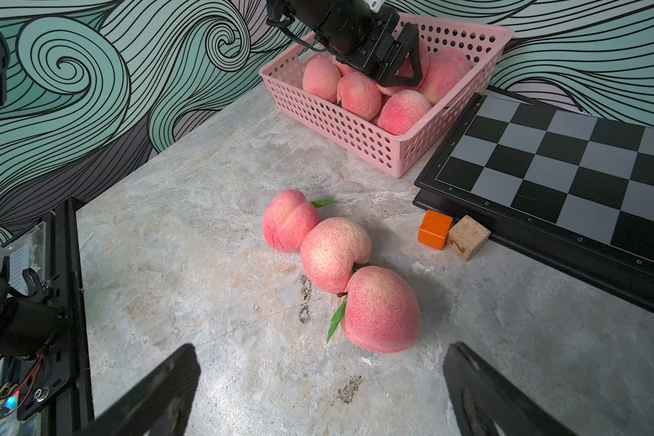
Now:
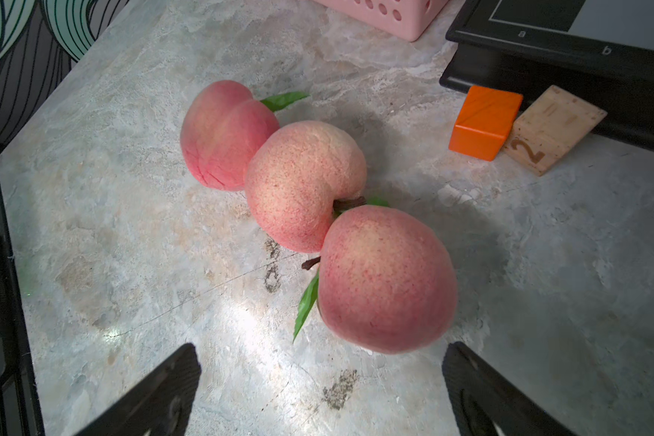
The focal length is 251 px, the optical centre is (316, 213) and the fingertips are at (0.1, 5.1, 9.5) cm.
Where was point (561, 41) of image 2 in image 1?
[467, 196]
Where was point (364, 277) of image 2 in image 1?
[373, 297]
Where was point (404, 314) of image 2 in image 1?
[392, 316]
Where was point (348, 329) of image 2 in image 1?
[363, 326]
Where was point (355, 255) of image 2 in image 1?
[368, 286]
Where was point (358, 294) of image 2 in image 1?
[369, 306]
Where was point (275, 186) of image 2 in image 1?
[325, 250]
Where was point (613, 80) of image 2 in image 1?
[491, 218]
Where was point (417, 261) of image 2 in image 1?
[399, 292]
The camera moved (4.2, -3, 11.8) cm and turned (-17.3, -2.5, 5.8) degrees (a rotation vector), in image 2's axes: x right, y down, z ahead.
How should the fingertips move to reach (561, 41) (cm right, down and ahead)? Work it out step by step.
Match in image 1: (467, 196)
Lens distortion: small
With the camera's turn undone = (467, 196) rotated by (17.3, 2.5, -5.8) degrees = (489, 96)
Shift in x = 489 − 561 = -72 px
Pixels from centre = 489 − 316 = 173 px
Depth = (focal length × move right − pixels from centre × move ahead) / shift = (251 × 4.2 − 173 × 11.8) / (-72) = (1054.2 − 2041.4) / (-72) = -987.2 / (-72) = 13.7 cm
Right of the camera ≈ 13.4 cm
Down from the camera ≈ -8.7 cm
From the fingertips = (right, down, depth) − fingertips = (13.4, -8.7, 13.7) − (0.1, 5.1, 9.5) = (13.3, -13.8, 4.2) cm
If I closed now, would that point be between the fingertips? no
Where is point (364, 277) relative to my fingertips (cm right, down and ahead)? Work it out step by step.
Match in image 1: (373, 297)
Lens distortion: small
With the camera's turn undone = (373, 297) rotated by (17.3, 2.5, -5.8) degrees = (386, 212)
Shift in y = 212 − 277 = -65 px
Pixels from centre = 212 − 213 = -1 px
Depth = (focal length × move down − pixels from centre × move ahead) / shift = (251 × (-3) − (-1) × 11.8) / (-65) = (-753 − (-11.8)) / (-65) = -741.2 / (-65) = 11.4 cm
Right of the camera ≈ 2.2 cm
Down from the camera ≈ 2.7 cm
From the fingertips = (right, down, depth) − fingertips = (2.2, 2.7, 11.4) − (0.1, 5.1, 9.5) = (2.1, -2.4, 1.9) cm
If I closed now, would that point be between the fingertips? no
